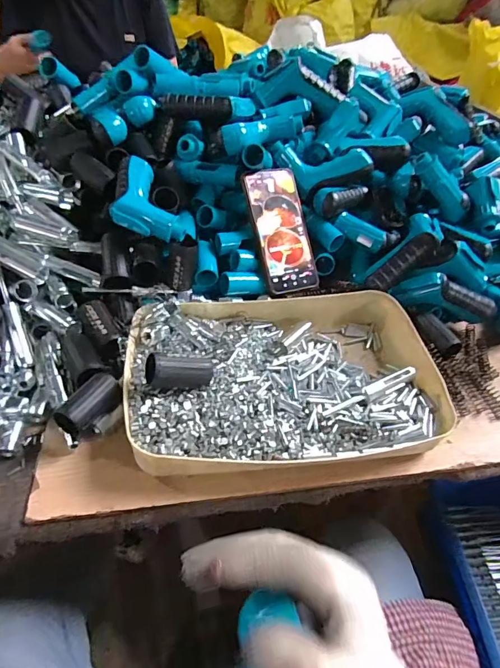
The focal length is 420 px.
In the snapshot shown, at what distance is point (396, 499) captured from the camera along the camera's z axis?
701mm

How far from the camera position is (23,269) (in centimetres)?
48.0

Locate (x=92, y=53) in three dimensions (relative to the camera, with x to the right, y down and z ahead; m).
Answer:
(-0.446, -0.794, 1.179)

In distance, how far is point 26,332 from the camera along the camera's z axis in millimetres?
486

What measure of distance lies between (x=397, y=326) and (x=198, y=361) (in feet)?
0.876

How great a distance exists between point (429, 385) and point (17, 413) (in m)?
0.435

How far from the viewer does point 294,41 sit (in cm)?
152.3

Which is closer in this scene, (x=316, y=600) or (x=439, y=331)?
(x=316, y=600)

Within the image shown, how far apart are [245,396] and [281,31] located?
5.364 ft

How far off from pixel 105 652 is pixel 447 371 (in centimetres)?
77.6

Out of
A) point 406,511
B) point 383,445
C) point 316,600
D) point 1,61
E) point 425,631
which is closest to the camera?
point 316,600

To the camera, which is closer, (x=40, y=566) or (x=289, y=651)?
(x=289, y=651)

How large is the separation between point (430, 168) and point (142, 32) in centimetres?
107.3

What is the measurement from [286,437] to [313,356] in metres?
0.141

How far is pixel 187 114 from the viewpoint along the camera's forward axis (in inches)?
22.72

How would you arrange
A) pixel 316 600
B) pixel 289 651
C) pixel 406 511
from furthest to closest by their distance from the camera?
1. pixel 406 511
2. pixel 316 600
3. pixel 289 651

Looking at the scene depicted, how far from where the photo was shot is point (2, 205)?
0.534 metres

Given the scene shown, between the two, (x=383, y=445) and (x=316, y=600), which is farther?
(x=383, y=445)

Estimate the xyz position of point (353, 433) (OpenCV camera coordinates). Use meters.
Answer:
(0.103, 0.098, 0.413)

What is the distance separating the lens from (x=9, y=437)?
408 mm

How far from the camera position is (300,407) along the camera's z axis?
1.403 ft

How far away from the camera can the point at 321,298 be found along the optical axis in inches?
21.98

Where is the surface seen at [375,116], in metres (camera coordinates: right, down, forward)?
(0.191, -0.332, 0.635)
